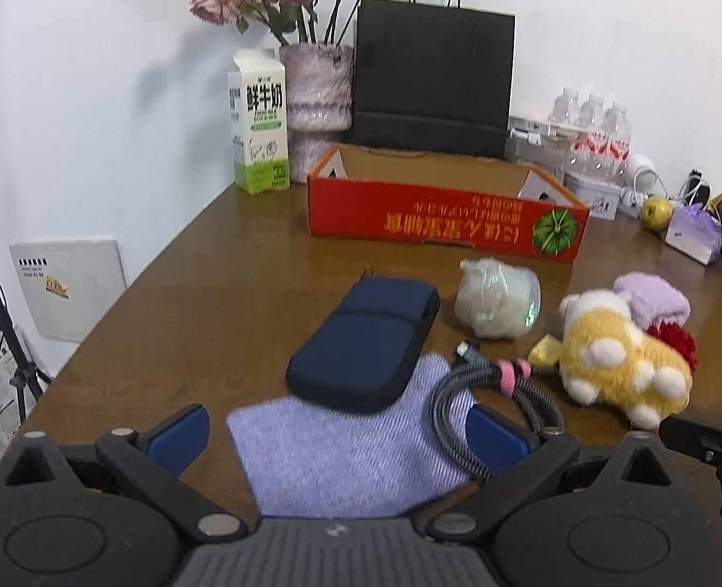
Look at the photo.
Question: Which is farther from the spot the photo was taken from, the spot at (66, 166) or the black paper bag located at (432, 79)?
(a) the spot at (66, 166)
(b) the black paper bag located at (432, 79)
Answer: a

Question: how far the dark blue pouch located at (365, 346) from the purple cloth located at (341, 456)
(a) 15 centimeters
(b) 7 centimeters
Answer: b

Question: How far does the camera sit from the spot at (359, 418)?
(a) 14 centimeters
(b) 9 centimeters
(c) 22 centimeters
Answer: c

